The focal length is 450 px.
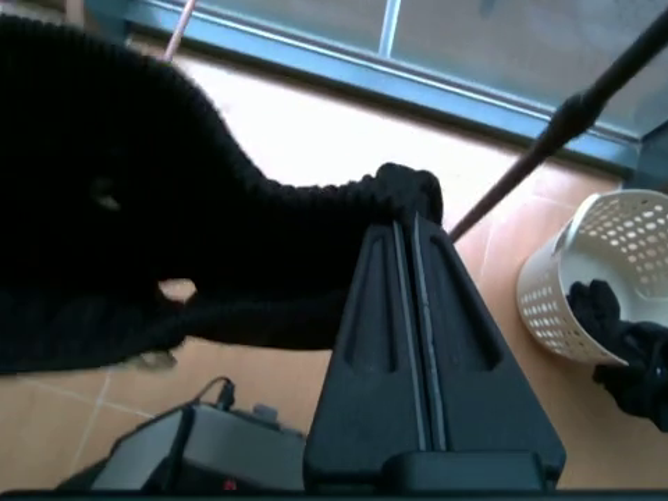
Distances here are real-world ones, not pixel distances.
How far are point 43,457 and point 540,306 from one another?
1178 millimetres

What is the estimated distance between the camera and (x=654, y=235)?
1021mm

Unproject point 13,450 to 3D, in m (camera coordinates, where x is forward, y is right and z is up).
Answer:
(1.065, -0.722, -0.451)

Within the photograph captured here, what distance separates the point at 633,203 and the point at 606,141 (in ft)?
1.207

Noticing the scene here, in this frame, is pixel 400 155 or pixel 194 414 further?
pixel 400 155

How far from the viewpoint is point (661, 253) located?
103.8 cm

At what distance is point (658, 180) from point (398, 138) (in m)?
0.690

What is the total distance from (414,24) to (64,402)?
1235 millimetres

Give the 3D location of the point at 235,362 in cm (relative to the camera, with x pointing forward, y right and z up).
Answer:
(113.3, -24.1, -27.7)

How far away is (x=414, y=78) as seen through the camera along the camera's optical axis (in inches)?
49.74

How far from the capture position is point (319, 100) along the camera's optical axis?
51.18 inches

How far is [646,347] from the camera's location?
87.8 cm

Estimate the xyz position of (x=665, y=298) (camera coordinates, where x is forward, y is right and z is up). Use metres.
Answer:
(1.047, 0.823, -0.119)

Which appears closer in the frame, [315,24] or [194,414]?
[194,414]

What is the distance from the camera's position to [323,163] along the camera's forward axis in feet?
4.100

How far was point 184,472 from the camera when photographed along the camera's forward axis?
84.0 centimetres

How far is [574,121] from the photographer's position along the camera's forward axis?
374 millimetres

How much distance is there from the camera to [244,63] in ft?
4.292

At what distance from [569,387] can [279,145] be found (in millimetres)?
1018

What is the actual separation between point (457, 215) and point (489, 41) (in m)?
0.443
